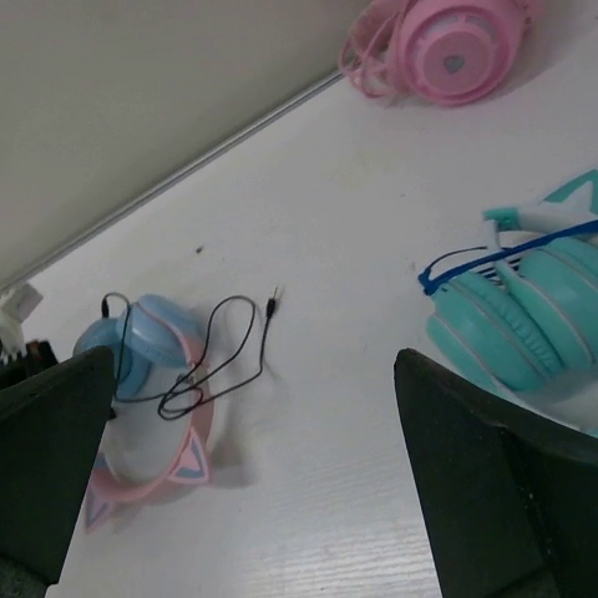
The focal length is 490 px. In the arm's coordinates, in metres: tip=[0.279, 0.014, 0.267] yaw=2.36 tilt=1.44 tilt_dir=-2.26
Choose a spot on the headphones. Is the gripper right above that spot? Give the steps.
Headphones: at (161, 334)
Where the gripper would land: (477, 486)
Gap right in the image: about -0.260 m
Gap up in the image: about 0.160 m
Image right, in the arm's axes = (cos(yaw), sin(yaw)) = (cos(2.36), sin(2.36)) = (-0.710, 0.704)
Image up, in the arm's axes = (-sin(yaw), cos(yaw)) = (-0.704, -0.710)
Move = gap right * image right + gap up * image up = -0.260 * (-0.710, 0.704) + 0.160 * (-0.704, -0.710) = (0.072, -0.297) m
Target = tip + move = (0.279, 0.014) + (0.072, -0.297) = (0.351, -0.283) m
Length of the move = sqrt(0.072^2 + (-0.297)^2) = 0.306 m
Lined up (within 0.02 m)? 0.306 >= 0.02, so no
